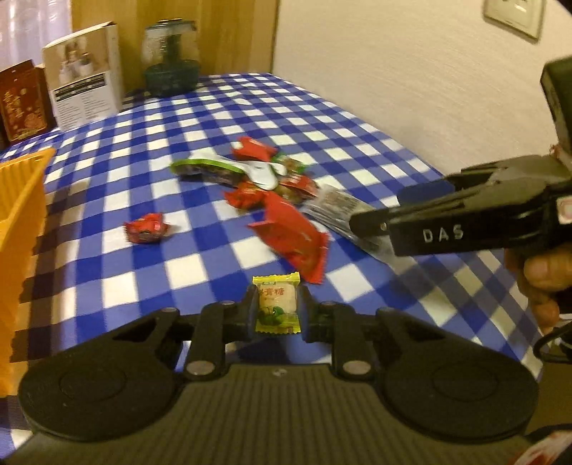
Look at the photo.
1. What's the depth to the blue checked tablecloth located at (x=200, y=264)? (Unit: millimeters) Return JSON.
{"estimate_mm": 195}
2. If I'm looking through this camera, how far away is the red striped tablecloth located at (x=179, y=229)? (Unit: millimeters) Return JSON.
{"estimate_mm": null}
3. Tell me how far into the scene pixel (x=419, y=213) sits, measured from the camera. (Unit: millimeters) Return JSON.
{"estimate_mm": 121}
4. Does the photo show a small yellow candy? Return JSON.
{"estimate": true}
